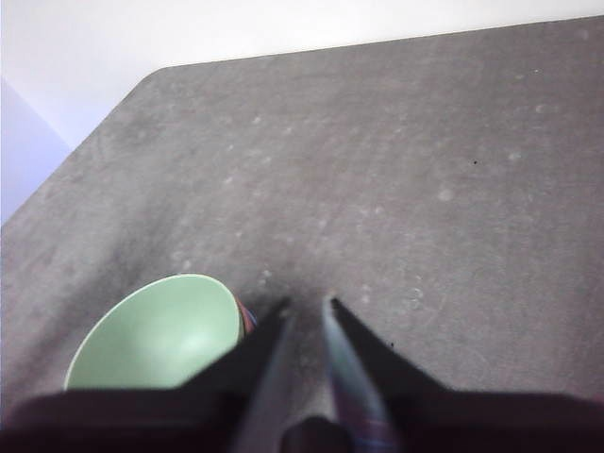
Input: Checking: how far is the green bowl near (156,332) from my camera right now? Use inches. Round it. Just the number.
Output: 16
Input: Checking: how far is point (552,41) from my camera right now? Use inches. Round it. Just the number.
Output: 23
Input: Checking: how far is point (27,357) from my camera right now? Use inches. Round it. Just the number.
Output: 21
